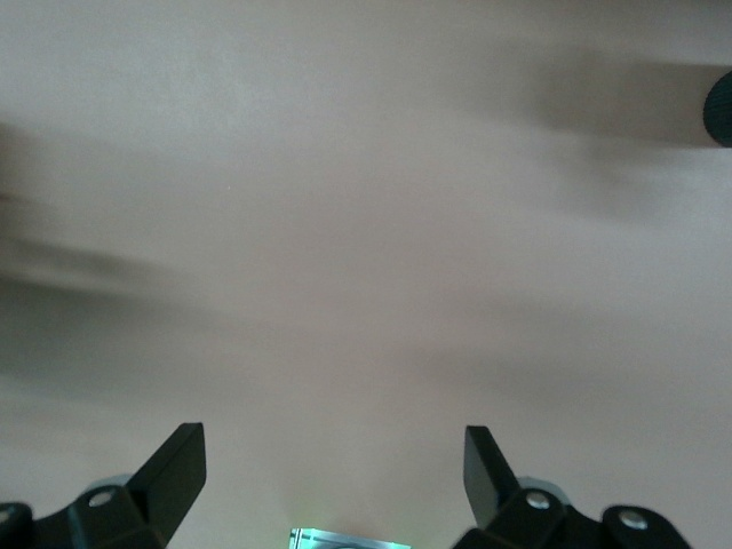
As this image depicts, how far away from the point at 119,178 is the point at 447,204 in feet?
1.446

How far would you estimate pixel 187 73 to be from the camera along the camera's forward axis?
0.557m

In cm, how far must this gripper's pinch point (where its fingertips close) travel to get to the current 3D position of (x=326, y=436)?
53.9

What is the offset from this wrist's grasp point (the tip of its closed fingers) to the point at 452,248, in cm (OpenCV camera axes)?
(12.3, -9.7, 43.4)

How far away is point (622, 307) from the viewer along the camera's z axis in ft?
1.999

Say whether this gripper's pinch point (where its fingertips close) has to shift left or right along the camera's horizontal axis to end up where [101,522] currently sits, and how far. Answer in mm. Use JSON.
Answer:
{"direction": "left", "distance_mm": 49}

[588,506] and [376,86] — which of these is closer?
[376,86]

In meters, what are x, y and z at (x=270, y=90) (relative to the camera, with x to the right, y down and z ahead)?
(-0.125, -0.235, 0.559)

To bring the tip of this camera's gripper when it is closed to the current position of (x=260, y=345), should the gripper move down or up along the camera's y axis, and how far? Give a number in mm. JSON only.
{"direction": "down", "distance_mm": 41}

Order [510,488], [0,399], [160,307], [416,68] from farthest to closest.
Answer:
[0,399] → [160,307] → [416,68] → [510,488]

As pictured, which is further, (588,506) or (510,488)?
(588,506)

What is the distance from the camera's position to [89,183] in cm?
59.3

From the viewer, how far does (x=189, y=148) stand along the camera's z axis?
57.8 centimetres

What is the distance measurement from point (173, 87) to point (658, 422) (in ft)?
2.697

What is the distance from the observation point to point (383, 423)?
2.168 feet

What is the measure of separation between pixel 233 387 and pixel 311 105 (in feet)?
1.354

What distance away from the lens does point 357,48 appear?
54.5cm

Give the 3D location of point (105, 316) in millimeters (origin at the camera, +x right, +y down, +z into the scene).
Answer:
(-381, 58, 636)

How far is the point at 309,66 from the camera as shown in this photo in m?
0.551

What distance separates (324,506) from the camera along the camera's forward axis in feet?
2.289

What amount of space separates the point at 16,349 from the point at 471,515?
738mm

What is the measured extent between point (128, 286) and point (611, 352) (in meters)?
0.692

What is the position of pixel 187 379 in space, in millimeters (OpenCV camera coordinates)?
(-270, 153, 654)

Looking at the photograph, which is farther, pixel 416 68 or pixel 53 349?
pixel 53 349

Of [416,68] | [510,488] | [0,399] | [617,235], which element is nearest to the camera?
[510,488]

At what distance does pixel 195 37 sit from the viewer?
0.547 metres

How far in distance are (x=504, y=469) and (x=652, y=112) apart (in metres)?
0.597
